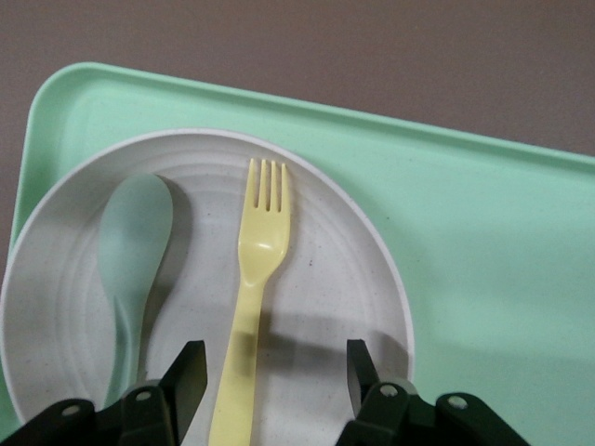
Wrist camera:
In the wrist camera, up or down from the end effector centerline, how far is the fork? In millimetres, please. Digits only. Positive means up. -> 51
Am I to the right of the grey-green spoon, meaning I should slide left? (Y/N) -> Y.
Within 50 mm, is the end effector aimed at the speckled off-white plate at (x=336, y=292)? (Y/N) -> Y.
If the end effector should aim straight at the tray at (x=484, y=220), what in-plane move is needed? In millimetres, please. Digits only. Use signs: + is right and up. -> [99, 60]
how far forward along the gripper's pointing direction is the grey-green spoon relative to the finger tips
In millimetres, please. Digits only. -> 13
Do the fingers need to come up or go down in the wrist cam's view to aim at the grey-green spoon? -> up
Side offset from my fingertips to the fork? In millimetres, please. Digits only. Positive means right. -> -6
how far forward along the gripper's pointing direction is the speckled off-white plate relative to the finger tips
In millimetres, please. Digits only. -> 17
